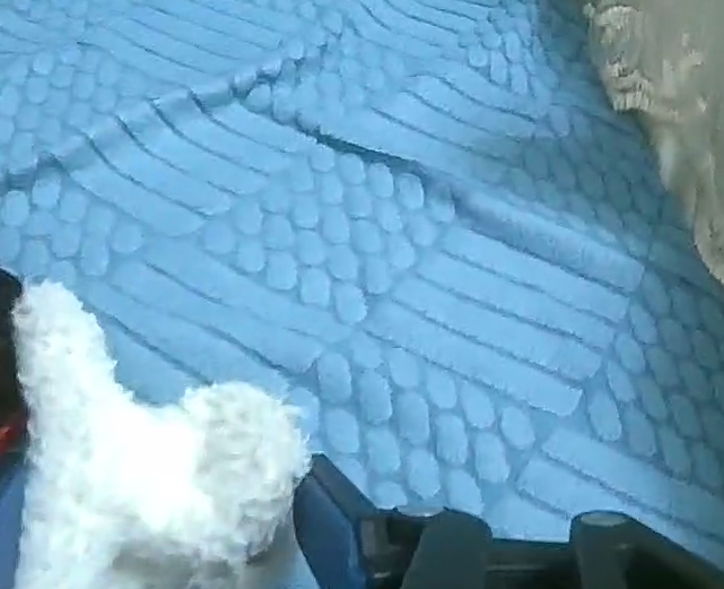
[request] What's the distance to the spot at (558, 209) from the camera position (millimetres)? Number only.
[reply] 272
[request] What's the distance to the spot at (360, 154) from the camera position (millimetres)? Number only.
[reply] 276
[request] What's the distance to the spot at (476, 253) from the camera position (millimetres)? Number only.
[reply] 256
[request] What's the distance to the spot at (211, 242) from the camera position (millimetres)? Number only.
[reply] 244
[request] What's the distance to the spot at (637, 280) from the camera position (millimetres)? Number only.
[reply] 256
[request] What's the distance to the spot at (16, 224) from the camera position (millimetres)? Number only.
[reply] 240
